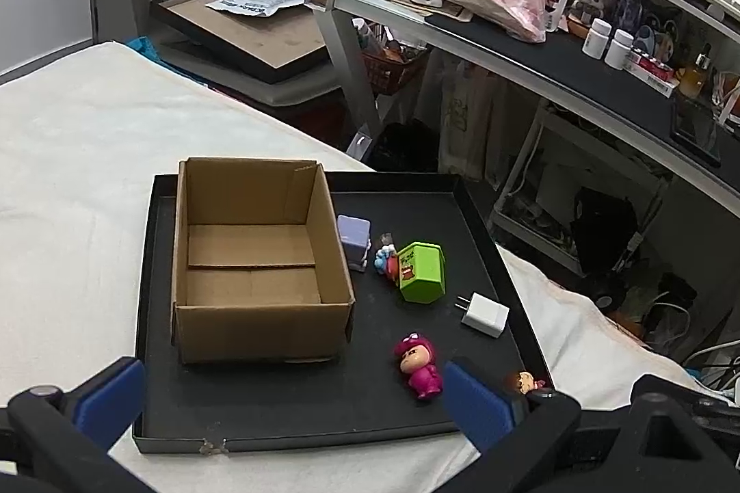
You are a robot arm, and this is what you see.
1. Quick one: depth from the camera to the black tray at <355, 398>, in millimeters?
~449 millimeters
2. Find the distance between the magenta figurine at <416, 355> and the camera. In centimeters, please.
~45.4 centimeters
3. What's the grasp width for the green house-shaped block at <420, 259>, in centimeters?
~4.7 centimeters
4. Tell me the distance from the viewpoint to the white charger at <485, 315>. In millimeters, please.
~508 millimeters
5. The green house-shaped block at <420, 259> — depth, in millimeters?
~519 millimeters
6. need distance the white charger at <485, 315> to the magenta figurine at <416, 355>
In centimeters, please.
~10.7 centimeters
